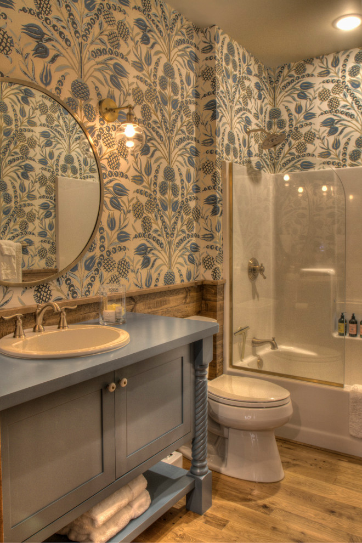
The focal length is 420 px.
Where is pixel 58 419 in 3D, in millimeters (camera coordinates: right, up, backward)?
(-356, -431, -1220)

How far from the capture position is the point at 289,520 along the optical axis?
5.90 ft

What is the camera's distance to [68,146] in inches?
72.2

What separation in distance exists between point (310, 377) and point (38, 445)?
182 cm

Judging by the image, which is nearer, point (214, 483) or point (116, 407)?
point (116, 407)

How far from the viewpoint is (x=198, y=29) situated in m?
2.72

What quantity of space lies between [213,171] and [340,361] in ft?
4.61

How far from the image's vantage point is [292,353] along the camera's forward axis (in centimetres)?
265

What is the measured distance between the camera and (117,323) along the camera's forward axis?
1.82 m

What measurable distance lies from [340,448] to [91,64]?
7.98 ft

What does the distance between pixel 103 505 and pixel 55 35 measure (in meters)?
1.85

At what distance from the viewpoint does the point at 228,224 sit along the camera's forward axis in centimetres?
273

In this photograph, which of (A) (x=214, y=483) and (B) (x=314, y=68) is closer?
(A) (x=214, y=483)

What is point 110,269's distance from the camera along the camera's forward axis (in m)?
2.08

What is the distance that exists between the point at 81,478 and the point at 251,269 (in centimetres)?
181

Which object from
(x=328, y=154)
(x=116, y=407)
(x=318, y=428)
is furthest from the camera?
(x=328, y=154)

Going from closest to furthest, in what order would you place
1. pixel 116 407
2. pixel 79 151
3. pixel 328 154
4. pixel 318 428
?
pixel 116 407, pixel 79 151, pixel 318 428, pixel 328 154

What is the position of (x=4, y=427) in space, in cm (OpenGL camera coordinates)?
(-45, -40, -107)

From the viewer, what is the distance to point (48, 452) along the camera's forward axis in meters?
1.19

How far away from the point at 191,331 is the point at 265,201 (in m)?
1.39

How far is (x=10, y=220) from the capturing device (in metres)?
1.62

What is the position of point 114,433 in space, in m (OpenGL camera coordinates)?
(-0.22, -0.54, -1.40)

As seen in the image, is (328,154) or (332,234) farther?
(328,154)
